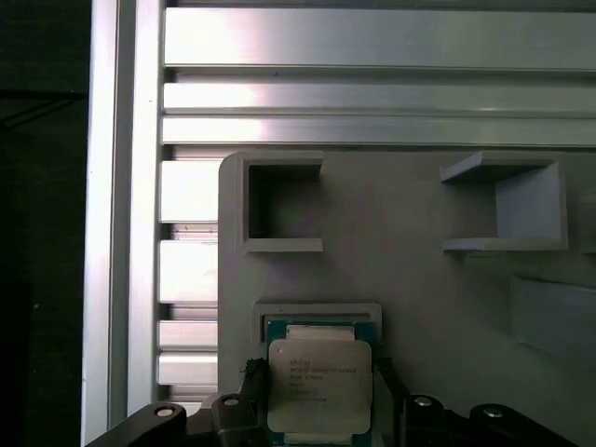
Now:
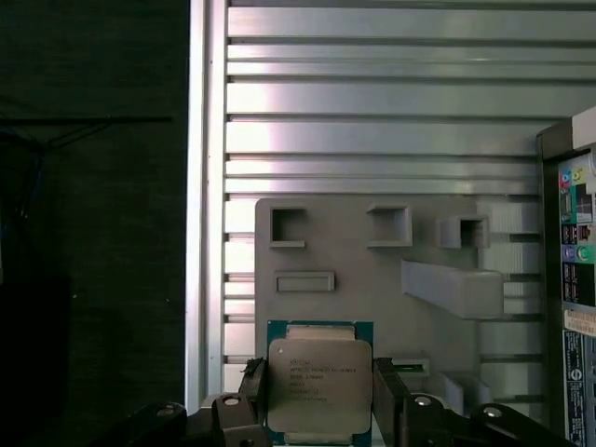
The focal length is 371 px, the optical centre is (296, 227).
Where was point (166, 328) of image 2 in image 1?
hidden
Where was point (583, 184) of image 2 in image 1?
out of view
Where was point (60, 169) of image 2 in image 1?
[21, 157]
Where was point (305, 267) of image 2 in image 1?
[321, 293]
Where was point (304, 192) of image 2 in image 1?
[316, 143]
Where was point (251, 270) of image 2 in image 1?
[211, 295]
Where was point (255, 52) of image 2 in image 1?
out of view
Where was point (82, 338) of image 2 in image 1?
[45, 355]
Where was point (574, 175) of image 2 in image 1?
out of view
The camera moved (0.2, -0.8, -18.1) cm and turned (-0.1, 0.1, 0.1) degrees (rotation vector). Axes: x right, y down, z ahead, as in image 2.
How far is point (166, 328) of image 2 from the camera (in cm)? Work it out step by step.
Match in image 1: hidden, so can't triangulate
Estimated depth ≈ 117.2 cm
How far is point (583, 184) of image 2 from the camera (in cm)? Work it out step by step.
Match in image 1: out of view, so can't triangulate
Estimated depth ≈ 32.1 cm
